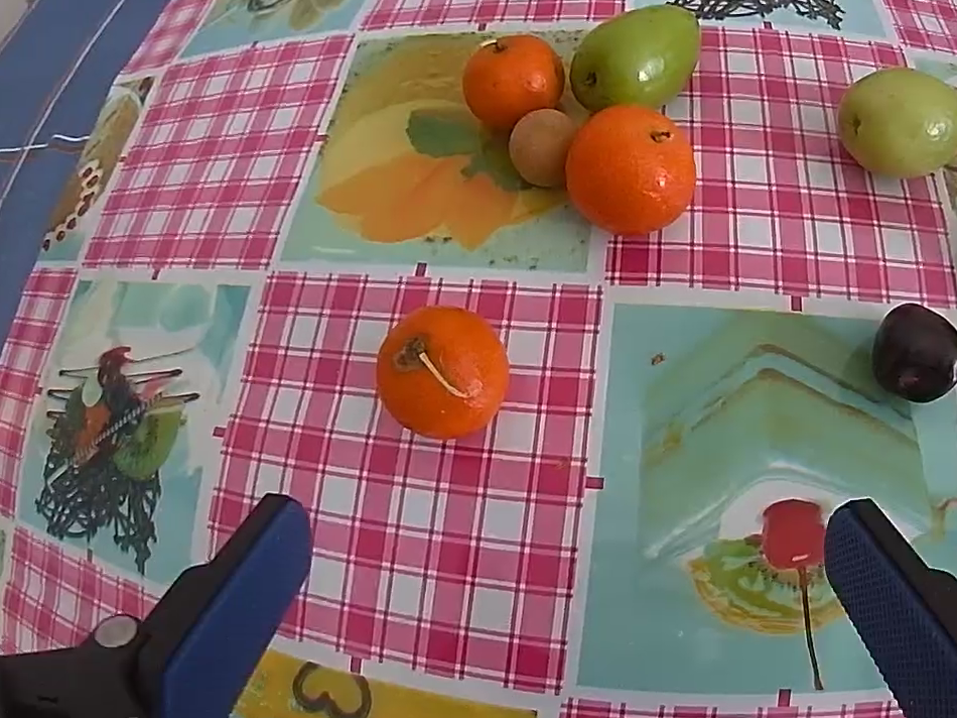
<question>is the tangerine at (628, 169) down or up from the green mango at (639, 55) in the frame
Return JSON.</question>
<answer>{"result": "down"}</answer>
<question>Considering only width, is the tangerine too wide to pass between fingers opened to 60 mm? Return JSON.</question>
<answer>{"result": false}</answer>
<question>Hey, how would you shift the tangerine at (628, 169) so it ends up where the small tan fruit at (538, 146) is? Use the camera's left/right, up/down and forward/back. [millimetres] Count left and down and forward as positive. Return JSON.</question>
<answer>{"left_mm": 27, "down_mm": -13, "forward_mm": 22}</answer>
